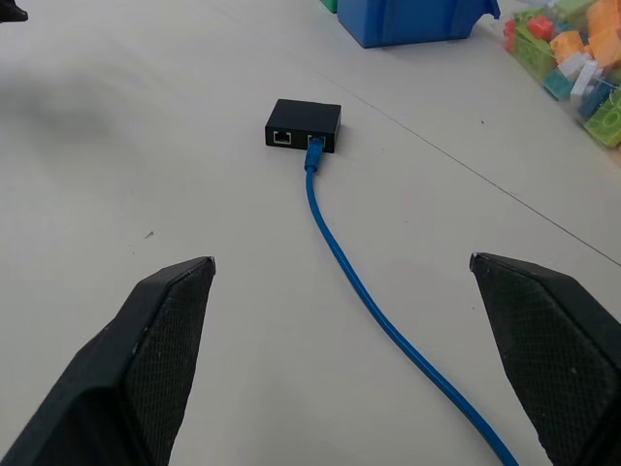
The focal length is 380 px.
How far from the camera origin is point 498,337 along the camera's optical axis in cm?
9.0

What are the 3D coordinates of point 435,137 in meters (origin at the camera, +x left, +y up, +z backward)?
(-0.106, 0.078, -0.311)

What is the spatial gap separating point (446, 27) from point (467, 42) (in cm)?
3.1

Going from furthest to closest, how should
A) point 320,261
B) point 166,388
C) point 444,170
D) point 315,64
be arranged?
1. point 315,64
2. point 444,170
3. point 320,261
4. point 166,388

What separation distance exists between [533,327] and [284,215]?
7.18 inches

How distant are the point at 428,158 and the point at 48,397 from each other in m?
0.282

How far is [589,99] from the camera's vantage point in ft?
1.055

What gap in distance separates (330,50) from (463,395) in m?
0.375

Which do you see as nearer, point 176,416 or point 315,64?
point 176,416

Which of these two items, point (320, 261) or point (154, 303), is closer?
point (154, 303)

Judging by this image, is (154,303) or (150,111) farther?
(150,111)

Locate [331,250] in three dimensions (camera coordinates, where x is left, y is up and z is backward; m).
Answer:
(-0.015, -0.011, -0.224)

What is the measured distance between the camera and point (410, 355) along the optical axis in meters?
0.176

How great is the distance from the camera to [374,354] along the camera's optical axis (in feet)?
0.586

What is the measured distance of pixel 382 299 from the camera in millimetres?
200

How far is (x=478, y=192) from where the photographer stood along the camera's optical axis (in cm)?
26.8

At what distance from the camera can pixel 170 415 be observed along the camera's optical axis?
2.79 inches

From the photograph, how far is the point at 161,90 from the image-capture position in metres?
0.351

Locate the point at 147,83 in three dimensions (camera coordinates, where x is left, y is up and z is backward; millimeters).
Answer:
(148, 140, -358)

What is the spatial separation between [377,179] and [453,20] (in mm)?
275

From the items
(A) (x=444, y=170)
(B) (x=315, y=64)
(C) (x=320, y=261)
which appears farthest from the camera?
(B) (x=315, y=64)

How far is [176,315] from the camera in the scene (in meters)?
0.075

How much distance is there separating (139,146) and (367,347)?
22.9 centimetres
